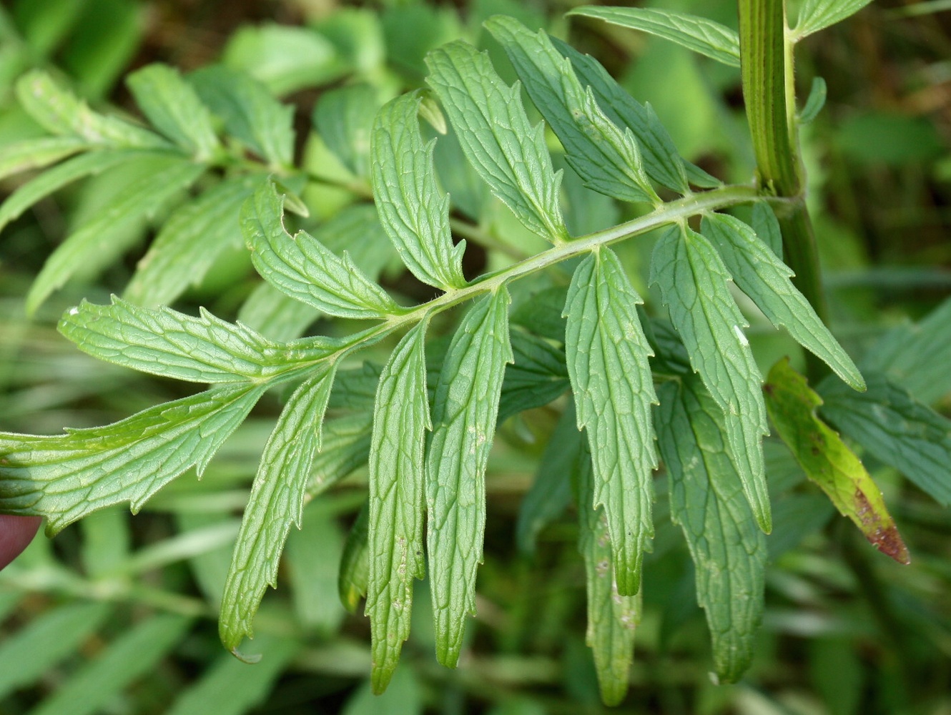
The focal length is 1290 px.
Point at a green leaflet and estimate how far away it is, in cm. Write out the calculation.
Pixel: (463, 466)
Edge pixels: (443, 663), (483, 297)
Size in the image = sqrt((483 - 443)**2 + (663 - 297)**2) = 368 px
Actual size ~ 6.2 cm
Distance from the camera = focal length * actual size / size in the image = 1290 * 6.2 / 368 = 21.7 cm
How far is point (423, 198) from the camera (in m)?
0.232
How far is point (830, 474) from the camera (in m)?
0.237
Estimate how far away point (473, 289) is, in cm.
22.8
